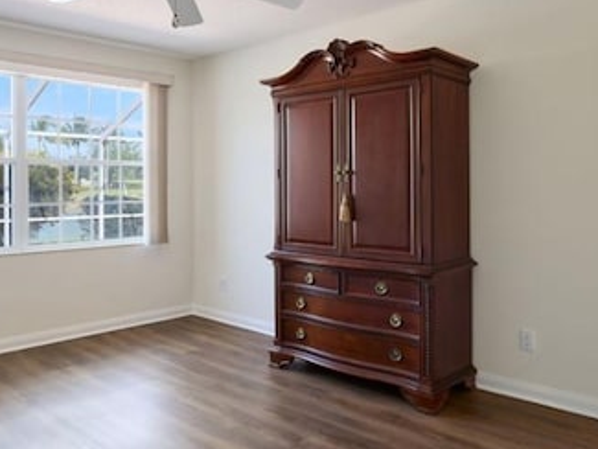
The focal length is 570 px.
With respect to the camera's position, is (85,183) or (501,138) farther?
(85,183)

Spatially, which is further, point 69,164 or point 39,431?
point 69,164

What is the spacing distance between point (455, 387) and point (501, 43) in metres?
2.05

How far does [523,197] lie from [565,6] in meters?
1.06

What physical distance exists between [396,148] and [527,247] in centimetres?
94

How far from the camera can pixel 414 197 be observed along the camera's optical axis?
10.7 ft

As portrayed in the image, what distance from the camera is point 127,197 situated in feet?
16.1

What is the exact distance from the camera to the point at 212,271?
5170 millimetres

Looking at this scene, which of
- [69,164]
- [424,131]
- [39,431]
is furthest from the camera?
[69,164]

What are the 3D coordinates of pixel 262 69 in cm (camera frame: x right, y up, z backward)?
(-32, 130, -465)

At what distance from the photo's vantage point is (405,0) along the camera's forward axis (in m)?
3.74

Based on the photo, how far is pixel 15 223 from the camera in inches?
160

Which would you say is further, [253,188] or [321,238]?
[253,188]

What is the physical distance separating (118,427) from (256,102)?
2.85 m

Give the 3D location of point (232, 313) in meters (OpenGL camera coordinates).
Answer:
(-0.60, -0.78, -5.00)

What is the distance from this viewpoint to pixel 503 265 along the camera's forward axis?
3534mm

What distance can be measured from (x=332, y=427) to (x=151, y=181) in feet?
9.08

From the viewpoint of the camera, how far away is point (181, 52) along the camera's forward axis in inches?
191

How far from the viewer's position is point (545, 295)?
341 cm

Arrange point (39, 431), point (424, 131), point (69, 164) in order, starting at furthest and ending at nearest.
point (69, 164) → point (424, 131) → point (39, 431)

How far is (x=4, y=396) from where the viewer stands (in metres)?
3.13

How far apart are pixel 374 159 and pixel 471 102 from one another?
29.1 inches

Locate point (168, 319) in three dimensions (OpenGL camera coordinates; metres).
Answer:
(-1.20, -0.85, -5.06)
